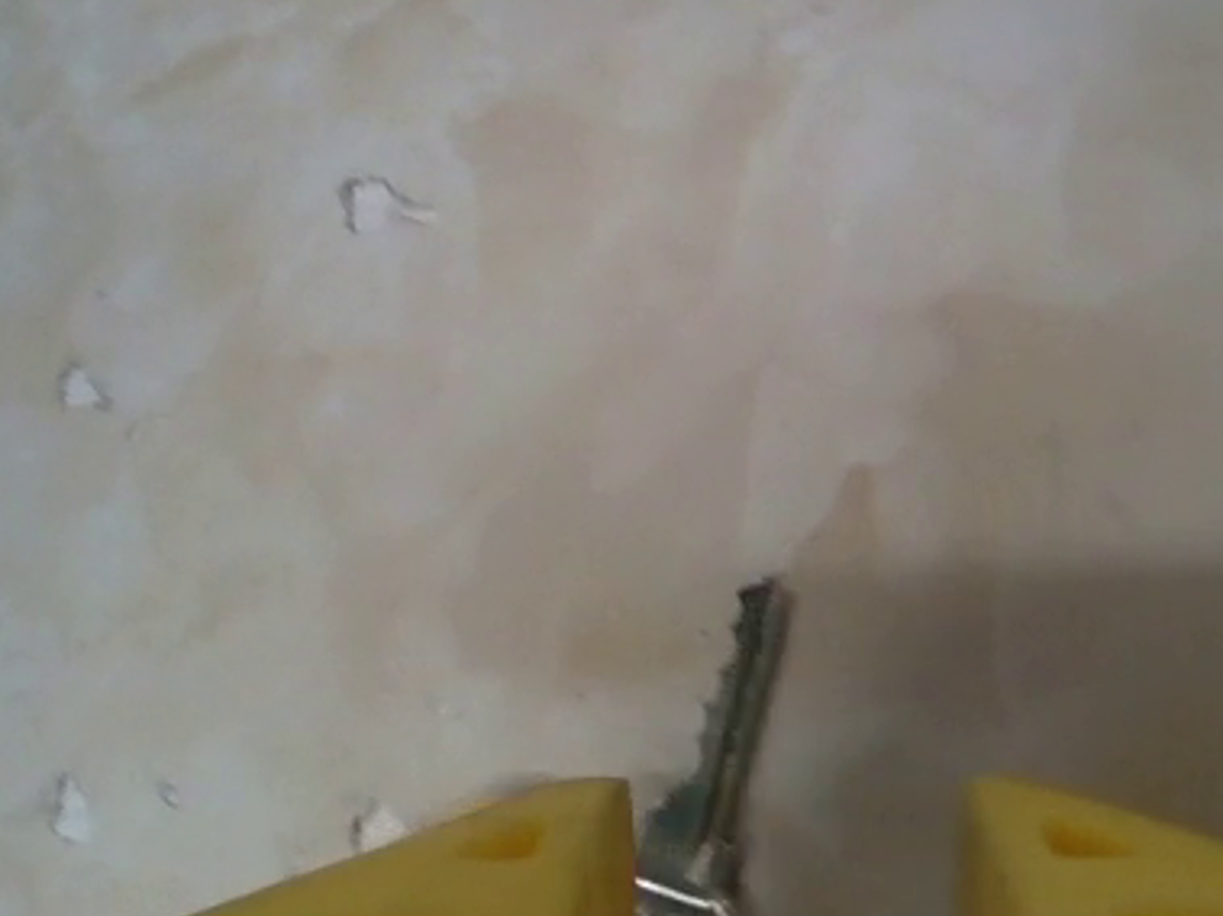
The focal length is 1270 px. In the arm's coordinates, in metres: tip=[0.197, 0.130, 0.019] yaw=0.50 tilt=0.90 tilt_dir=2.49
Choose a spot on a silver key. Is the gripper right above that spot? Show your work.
Silver key: at (708, 862)
Where the gripper would land: (863, 836)
Error right in the image ≈ -0.013 m
Error up in the image ≈ -0.002 m
Image right, in the arm's axes = (cos(yaw), sin(yaw)) = (cos(0.50), sin(0.50)) = (0.878, 0.479)
Image up, in the arm's axes = (-sin(yaw), cos(yaw)) = (-0.479, 0.878)
Move = error right × image right + error up × image up = -0.013 × (0.878, 0.479) + (-0.002) × (-0.479, 0.878) = (-0.010, -0.008) m
Goal = tip + move = (0.197, 0.130) + (-0.010, -0.008) = (0.187, 0.122) m
Distance to move = √((-0.010)² + (-0.008)²) = 0.013 m
Lined up (within 0.02 m)? 0.013 < 0.02, so yes
